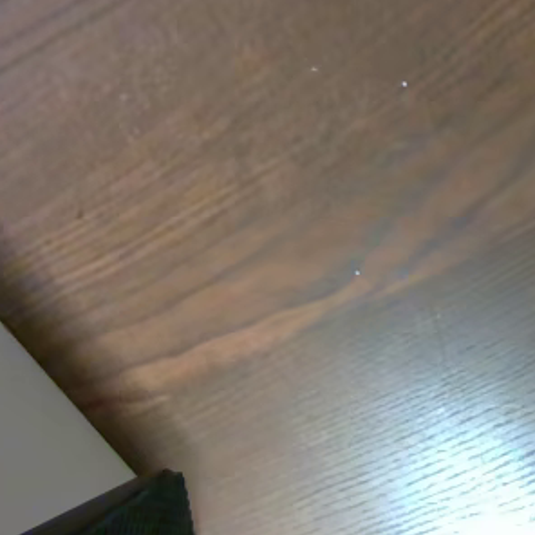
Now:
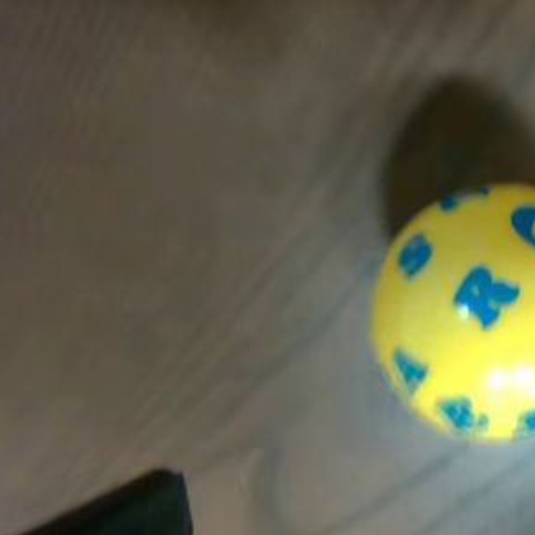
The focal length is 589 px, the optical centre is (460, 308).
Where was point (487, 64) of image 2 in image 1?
out of view
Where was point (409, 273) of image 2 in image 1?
out of view
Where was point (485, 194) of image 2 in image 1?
out of view
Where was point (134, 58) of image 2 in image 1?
[528, 385]
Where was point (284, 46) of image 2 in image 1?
out of view
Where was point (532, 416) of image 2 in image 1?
out of view
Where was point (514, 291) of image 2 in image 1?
out of view
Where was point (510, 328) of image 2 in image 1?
out of view
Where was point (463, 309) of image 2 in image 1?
out of view
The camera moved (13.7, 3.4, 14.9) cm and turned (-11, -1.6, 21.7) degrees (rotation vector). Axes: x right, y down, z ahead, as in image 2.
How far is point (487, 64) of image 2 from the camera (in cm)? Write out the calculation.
Match in image 1: out of view, so can't triangulate
Depth by eye ≈ 16.2 cm
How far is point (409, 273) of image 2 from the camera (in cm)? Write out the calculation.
Match in image 1: out of view, so can't triangulate
Depth by eye ≈ 13.6 cm
